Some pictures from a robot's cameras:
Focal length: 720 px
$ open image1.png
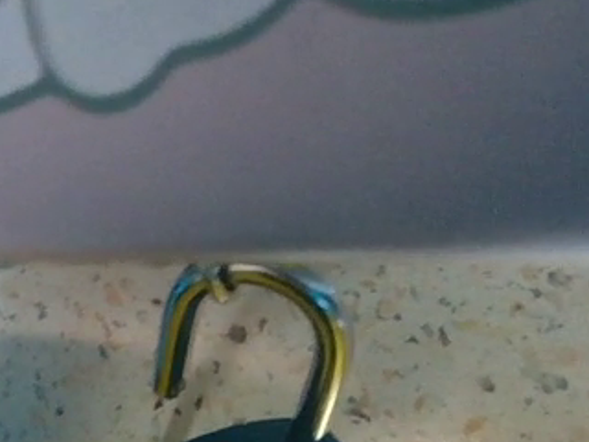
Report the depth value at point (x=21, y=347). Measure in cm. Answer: Around 14.7 cm.
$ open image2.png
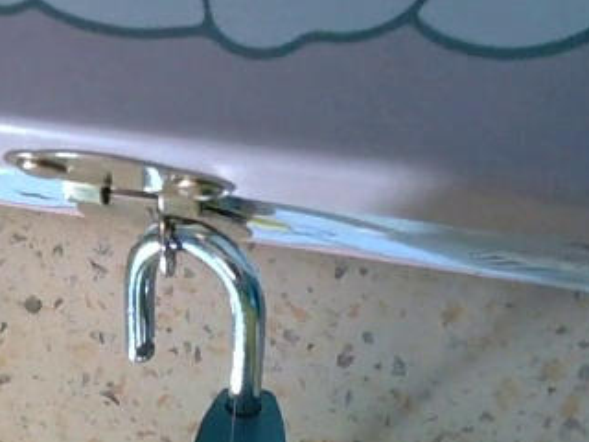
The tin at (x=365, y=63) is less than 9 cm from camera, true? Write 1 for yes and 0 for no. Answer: 1
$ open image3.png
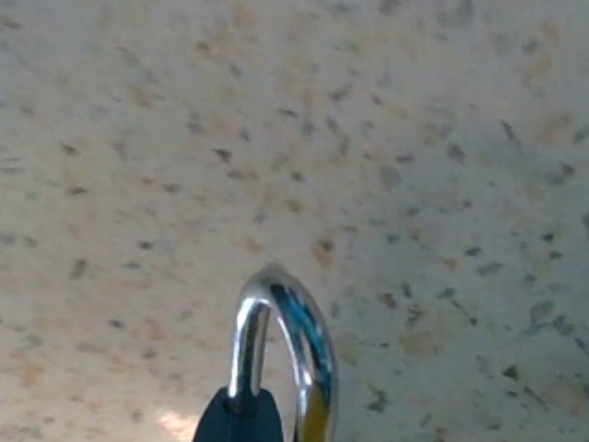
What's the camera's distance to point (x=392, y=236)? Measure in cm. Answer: Around 11.2 cm.
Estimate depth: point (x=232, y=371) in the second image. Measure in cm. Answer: Around 9.2 cm.
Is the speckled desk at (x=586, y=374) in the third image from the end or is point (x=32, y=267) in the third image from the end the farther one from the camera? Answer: Point (x=32, y=267) in the third image from the end.
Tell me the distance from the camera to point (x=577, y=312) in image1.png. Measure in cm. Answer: Around 10.1 cm.
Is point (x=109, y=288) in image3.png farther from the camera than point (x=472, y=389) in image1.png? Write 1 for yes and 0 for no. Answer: 1
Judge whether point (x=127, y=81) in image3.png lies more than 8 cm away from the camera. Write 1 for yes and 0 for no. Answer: 1
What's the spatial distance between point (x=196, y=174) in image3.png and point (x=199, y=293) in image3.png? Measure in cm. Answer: Around 2.0 cm.
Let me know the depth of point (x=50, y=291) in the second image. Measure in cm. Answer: Around 14.1 cm.
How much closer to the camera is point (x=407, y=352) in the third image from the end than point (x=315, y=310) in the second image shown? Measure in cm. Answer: 2.5 cm.
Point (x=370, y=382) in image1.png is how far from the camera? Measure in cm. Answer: Around 11.5 cm.
